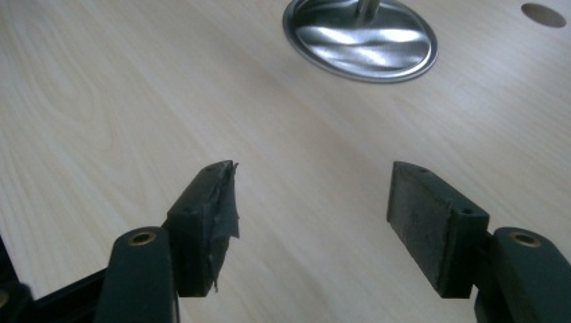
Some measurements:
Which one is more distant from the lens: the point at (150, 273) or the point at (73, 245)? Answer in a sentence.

The more distant is the point at (73, 245).

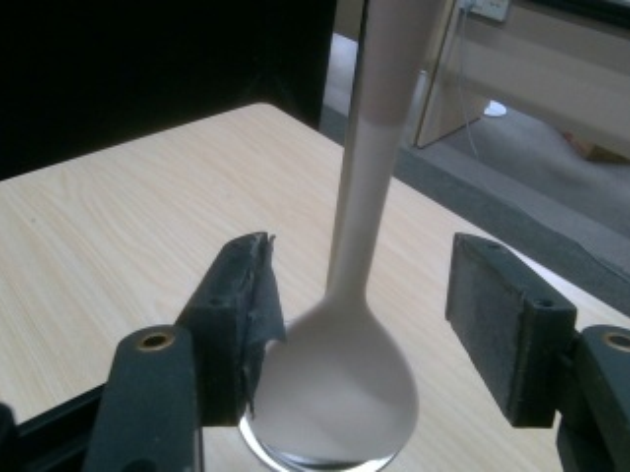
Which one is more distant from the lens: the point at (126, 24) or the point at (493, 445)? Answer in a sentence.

The more distant is the point at (126, 24).

